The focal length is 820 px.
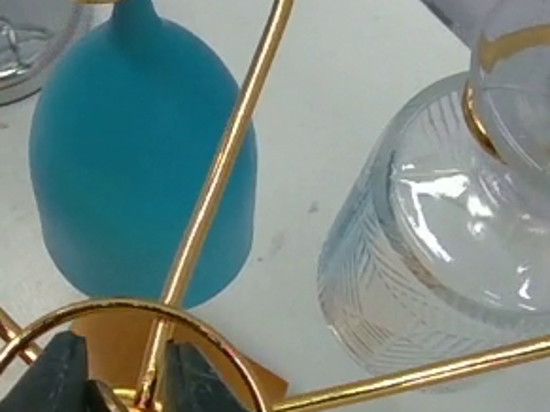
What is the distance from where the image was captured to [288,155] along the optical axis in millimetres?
531

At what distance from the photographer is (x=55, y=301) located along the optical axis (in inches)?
18.67

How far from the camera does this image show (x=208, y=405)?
0.107 meters

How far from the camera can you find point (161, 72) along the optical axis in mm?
258

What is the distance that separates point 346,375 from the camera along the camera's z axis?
479 millimetres

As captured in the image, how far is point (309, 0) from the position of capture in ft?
1.899

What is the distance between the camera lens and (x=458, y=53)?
0.575 meters

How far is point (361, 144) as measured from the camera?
21.26 inches

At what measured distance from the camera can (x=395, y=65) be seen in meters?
0.566
